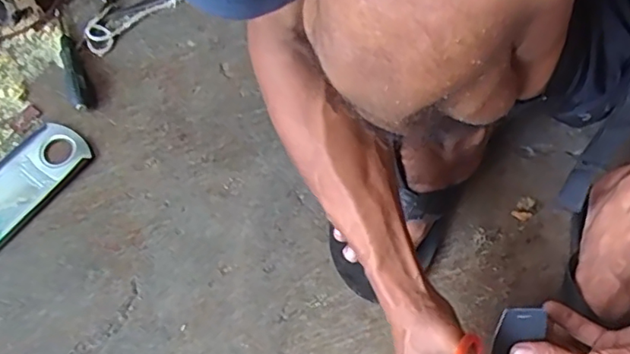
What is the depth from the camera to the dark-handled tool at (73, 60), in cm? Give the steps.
Edges: (56, 12), (86, 109)
Real size across the line of sight ≈ 11.9 cm
Size in pixels = √((86 − 56)² + (109 − 12)²) = 102 px
Focal length ≈ 560 px
Distance from the camera = focal length × real size / size in pixels = 560 × 11.9 / 102 = 65.3 cm
